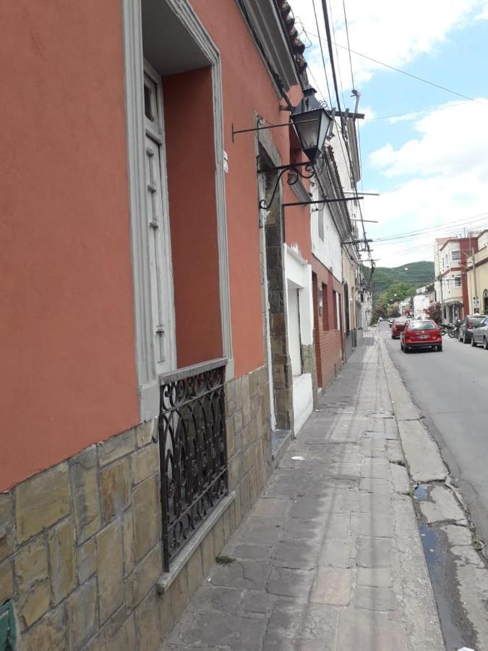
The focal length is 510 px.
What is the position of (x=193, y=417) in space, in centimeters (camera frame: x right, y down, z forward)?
(-31, 57, 318)

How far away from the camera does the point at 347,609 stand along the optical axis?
2.92 meters

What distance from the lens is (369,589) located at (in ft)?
10.3

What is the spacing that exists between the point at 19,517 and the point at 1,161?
42.5 inches

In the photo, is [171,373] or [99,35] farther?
[171,373]

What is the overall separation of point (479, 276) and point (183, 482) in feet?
149

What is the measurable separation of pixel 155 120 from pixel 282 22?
295 centimetres

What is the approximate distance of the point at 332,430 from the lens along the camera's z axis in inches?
299

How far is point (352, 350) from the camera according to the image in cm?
2412

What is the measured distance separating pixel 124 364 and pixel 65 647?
3.51ft

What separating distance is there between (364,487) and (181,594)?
2.64 metres

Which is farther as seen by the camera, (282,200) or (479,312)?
(479,312)

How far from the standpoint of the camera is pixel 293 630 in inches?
107

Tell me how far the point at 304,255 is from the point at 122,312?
6699 mm

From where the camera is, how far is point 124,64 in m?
2.37

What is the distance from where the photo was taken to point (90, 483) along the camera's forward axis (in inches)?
77.2

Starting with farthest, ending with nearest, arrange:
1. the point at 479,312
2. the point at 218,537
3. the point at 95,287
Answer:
1. the point at 479,312
2. the point at 218,537
3. the point at 95,287

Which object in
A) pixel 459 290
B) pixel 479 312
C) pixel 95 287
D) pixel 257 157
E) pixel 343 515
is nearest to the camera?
pixel 95 287

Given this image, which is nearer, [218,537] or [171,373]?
[171,373]

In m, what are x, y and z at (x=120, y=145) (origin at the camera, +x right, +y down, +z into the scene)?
(-0.56, -0.81, 2.31)

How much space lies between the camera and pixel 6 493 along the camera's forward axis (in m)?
1.50

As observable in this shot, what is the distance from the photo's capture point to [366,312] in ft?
208

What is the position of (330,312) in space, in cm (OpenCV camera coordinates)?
(235, -36, 1385)
